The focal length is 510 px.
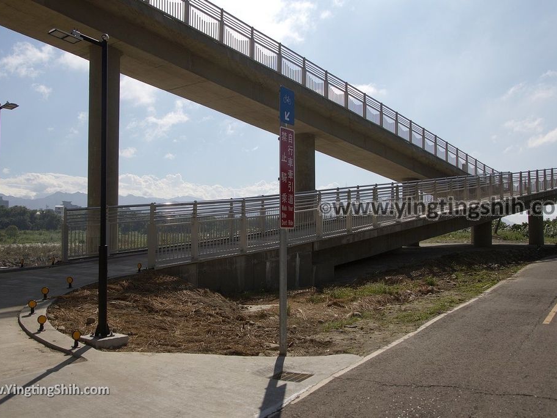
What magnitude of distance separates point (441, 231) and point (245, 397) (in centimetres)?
1849

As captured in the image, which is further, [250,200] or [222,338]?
[250,200]

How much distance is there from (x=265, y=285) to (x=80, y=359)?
8.59 meters

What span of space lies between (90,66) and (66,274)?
944cm

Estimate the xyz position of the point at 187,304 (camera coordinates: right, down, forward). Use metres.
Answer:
(-1.91, 1.99, 10.54)

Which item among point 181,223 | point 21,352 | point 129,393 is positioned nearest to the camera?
point 129,393

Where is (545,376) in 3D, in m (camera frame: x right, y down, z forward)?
(3.20, 2.00, 6.16)

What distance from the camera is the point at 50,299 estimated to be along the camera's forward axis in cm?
964

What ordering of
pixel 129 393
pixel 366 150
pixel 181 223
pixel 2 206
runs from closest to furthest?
pixel 129 393, pixel 181 223, pixel 366 150, pixel 2 206

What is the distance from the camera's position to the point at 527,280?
1493cm

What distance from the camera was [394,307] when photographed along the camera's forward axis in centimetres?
1168

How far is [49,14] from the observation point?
16.4m

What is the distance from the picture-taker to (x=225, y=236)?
46.3 ft

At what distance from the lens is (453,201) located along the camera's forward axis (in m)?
23.4

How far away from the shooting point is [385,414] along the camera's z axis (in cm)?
509

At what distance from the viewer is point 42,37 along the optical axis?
18183 millimetres

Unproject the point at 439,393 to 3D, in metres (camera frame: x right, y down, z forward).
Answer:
(1.78, 2.04, 5.66)

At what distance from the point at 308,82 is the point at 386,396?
73.0ft

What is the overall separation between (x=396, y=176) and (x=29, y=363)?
3487 centimetres

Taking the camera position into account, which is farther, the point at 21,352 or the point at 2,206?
the point at 2,206

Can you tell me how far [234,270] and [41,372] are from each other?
26.7 feet

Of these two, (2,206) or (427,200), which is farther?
(2,206)

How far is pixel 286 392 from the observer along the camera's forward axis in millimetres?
5852
